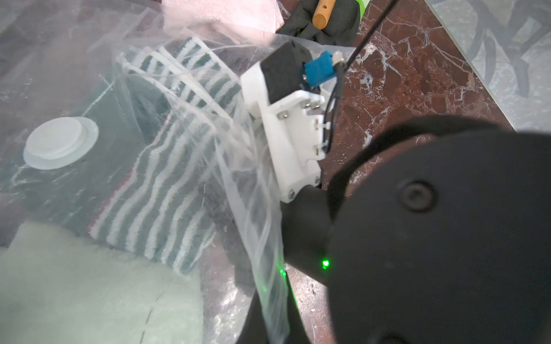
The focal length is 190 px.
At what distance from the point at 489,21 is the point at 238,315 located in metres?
0.648

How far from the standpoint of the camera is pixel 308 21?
279 mm

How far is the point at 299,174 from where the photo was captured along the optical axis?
138 mm

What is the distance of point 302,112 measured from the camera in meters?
0.132

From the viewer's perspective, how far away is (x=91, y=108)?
0.711ft

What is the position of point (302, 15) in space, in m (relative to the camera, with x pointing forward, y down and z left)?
(0.288, -0.218, -0.042)

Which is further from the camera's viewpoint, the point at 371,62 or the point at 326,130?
the point at 371,62

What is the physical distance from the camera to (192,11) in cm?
22.6

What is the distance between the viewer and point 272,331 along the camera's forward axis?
62 millimetres

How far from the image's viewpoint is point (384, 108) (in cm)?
30.7

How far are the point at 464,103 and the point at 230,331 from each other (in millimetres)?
495

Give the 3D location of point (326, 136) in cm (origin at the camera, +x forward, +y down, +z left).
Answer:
(13.6, -2.2, -3.7)

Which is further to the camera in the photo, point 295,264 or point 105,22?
point 105,22

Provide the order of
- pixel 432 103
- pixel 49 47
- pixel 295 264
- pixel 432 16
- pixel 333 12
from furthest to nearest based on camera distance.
pixel 432 16 → pixel 432 103 → pixel 333 12 → pixel 49 47 → pixel 295 264

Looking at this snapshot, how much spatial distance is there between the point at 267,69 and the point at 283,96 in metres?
0.021

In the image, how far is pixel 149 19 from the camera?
0.818 feet

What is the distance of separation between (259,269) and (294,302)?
22 mm

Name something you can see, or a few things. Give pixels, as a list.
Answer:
- green-and-white striped folded towel (166, 191)
